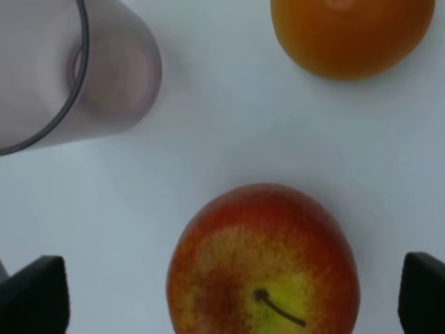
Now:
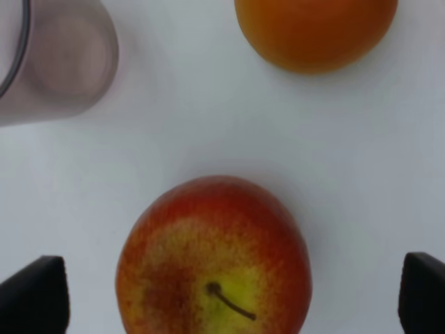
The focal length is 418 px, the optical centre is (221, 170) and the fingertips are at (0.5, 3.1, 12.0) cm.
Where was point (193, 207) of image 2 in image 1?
[239, 215]
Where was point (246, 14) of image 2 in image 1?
[283, 24]
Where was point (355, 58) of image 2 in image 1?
[393, 62]
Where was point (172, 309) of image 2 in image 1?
[222, 315]
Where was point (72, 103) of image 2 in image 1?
[121, 120]
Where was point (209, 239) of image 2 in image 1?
[256, 247]
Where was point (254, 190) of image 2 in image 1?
[297, 197]
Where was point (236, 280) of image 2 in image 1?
[283, 287]
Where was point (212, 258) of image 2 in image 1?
[259, 265]
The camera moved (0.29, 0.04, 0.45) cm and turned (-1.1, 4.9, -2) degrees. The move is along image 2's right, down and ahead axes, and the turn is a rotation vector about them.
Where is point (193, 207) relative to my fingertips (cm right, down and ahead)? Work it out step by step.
Same point in image 1: (239, 215)
Lens distortion: small
Without the rotation = (239, 215) rotated by (1.1, -4.9, 2) degrees = (202, 207)
Disparity in x = 202 - 193 = 9 px, too small to triangulate
Depth ≈ 14.9 cm
Right of the camera = (x - centre x) * depth / focal length = (193 - 221) * 14.9 / 418 = -1.0 cm
Down from the camera = (y - centre y) * depth / focal length = (207 - 170) * 14.9 / 418 = 1.3 cm
From the fingertips = (right, down, depth) - fingertips = (-1.0, 1.3, 14.9) - (0.5, 3.1, 12.0) = (-1.5, -1.8, 2.9) cm
Between the fingers? no
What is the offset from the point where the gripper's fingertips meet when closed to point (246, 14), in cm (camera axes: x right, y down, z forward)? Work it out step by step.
Same point in image 1: (283, 24)
Lens distortion: small
Without the rotation = (283, 24) rotated by (1.1, -4.9, 2) degrees = (252, 18)
Disparity in x = 252 - 246 = 6 px, too small to triangulate
Depth ≈ 16.8 cm
Right of the camera = (x - centre x) * depth / focal length = (246 - 221) * 16.8 / 418 = 1.0 cm
Down from the camera = (y - centre y) * depth / focal length = (14 - 170) * 16.8 / 418 = -6.3 cm
From the fingertips = (right, down, depth) - fingertips = (1.0, -6.3, 16.8) - (0.5, 3.1, 12.0) = (0.5, -9.4, 4.8) cm
Between the fingers? no
